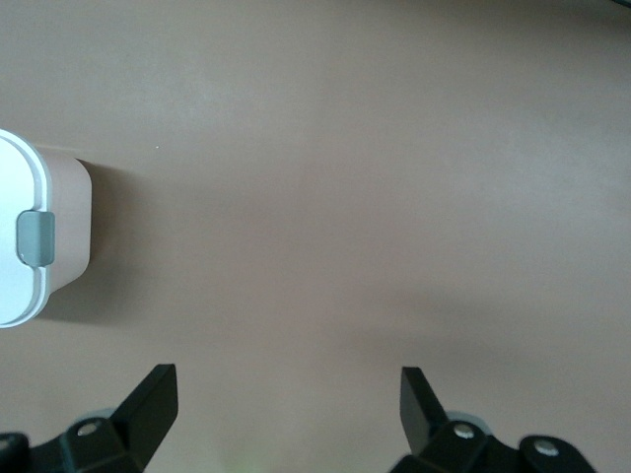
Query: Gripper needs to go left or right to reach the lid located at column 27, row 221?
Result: For the lid located at column 27, row 221, it's left.
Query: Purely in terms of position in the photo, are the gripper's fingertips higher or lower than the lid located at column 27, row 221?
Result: The gripper's fingertips are lower in the photo.
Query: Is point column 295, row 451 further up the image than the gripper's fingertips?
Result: No.
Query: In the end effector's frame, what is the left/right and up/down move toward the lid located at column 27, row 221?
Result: Move 12.4 inches left and 1.9 inches up.
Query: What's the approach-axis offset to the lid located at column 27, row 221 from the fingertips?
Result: Looks like 10.7 inches.
